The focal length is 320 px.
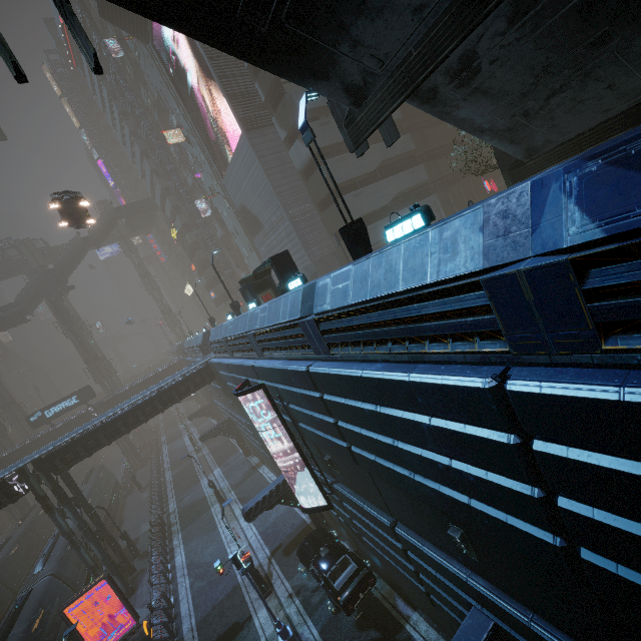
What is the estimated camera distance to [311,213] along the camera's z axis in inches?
1134

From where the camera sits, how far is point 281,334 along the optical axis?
36.6ft

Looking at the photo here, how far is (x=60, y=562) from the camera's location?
77.3 feet

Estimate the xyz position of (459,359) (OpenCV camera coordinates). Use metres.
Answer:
(2.24, 0.62, 5.17)

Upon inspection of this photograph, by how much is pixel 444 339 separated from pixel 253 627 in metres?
19.3

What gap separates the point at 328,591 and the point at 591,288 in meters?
16.6

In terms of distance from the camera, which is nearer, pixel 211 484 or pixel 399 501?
pixel 399 501

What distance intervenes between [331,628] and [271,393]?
1086 centimetres

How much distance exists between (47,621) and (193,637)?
9627 millimetres

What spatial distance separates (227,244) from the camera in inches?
1949

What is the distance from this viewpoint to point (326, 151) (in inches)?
1045

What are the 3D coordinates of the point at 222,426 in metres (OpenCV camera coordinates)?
(-10.29, 11.14, 33.78)

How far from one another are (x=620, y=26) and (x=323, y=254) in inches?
900

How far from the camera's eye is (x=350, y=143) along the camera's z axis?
8.70m

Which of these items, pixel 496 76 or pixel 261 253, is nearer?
pixel 496 76

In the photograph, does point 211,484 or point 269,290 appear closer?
point 269,290

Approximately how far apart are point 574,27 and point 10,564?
4978 centimetres

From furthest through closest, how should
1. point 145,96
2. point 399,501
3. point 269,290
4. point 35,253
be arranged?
point 35,253, point 145,96, point 269,290, point 399,501

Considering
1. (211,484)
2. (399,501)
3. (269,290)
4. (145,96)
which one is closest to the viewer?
(399,501)

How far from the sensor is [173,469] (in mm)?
42250

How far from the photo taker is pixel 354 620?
46.6 ft

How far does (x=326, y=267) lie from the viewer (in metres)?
28.8

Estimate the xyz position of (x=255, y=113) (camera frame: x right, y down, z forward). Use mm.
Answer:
(-5445, -17434, 27016)
